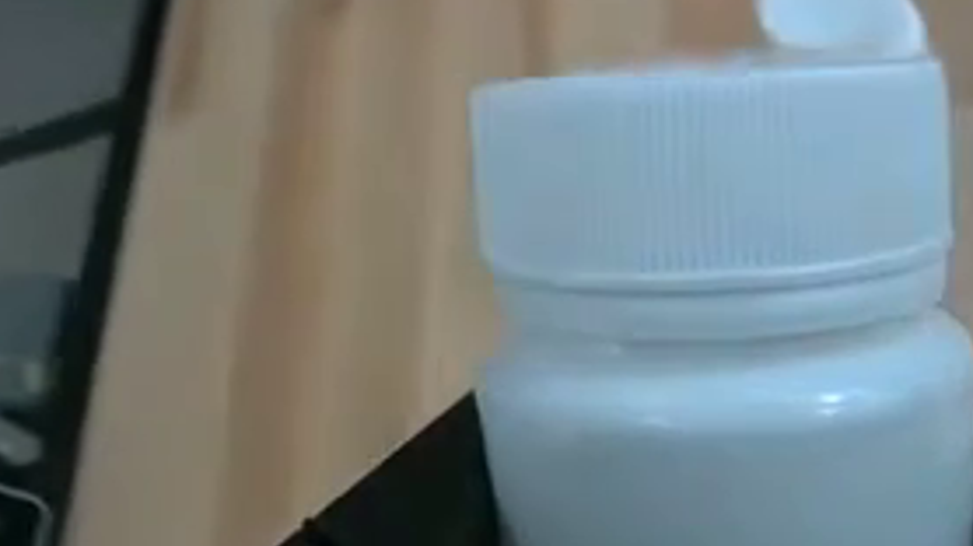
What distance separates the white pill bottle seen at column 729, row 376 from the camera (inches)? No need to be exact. It's roughly 3 inches from the lens.
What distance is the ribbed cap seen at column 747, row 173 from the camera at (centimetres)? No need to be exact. Looks like 7 centimetres.
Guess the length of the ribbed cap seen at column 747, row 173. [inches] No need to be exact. 1 inch, roughly.
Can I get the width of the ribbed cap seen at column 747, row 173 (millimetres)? Around 13 millimetres across.
